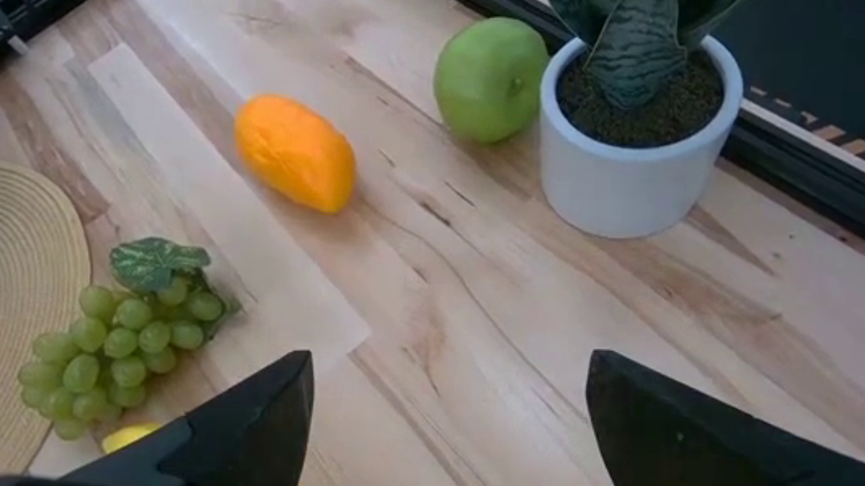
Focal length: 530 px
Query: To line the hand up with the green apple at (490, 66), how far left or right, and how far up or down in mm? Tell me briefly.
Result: The offset is 39mm right and 67mm up.
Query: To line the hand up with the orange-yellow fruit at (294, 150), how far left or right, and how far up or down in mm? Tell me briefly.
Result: The offset is 79mm left and 18mm up.
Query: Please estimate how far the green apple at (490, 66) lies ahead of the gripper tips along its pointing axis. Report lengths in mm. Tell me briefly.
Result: Roughly 239mm.
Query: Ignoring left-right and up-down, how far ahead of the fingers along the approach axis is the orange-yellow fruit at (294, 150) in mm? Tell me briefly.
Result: Around 242mm to go.
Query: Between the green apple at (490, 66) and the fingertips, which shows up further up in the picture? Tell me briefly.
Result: In the picture, the green apple at (490, 66) appears further up.
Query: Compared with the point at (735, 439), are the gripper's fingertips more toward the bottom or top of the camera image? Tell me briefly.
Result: The gripper's fingertips are nearer the top of the camera image than the point at (735, 439).
